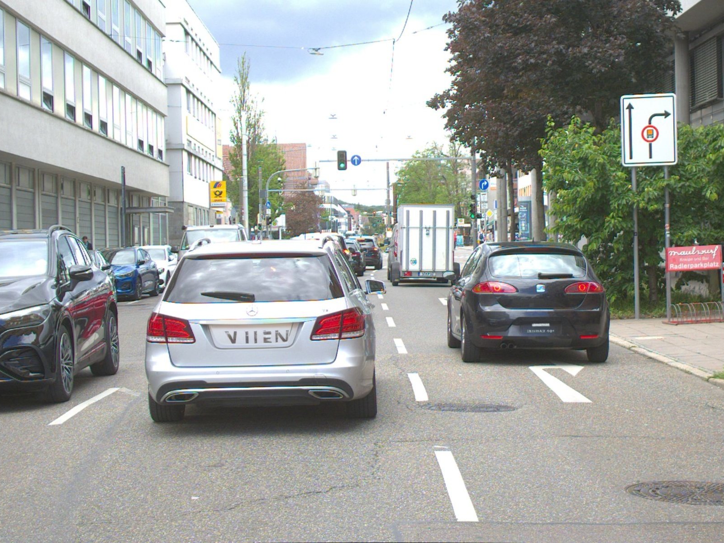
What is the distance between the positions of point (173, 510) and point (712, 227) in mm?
18732

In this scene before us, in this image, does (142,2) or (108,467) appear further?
(142,2)

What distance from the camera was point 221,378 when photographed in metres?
11.4

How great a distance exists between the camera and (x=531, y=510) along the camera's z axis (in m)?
8.79

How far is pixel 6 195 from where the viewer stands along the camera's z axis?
4421 cm

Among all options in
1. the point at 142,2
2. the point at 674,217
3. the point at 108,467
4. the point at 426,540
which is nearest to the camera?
the point at 426,540

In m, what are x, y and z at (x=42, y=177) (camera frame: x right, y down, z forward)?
(-10.11, -2.95, 49.23)

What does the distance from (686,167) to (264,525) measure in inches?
789

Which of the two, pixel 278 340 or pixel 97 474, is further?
pixel 278 340

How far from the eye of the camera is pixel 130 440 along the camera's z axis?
1193 centimetres

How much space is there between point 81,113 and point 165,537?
148ft

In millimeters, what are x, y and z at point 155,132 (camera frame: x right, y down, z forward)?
(-9326, -6240, 70123)

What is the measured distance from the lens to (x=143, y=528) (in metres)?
8.28

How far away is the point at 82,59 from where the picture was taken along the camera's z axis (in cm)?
5260

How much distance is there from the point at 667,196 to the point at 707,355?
6798 mm

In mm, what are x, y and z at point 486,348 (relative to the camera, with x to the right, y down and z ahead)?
(1444, 886, 17992)

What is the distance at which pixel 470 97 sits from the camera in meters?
43.7

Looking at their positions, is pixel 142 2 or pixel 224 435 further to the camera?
pixel 142 2

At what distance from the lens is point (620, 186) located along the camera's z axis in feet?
84.9

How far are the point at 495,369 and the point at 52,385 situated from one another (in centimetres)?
541

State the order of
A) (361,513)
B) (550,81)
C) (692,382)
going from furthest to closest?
(550,81) > (692,382) > (361,513)

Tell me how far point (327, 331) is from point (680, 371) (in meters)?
6.99

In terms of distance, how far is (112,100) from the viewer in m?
58.0
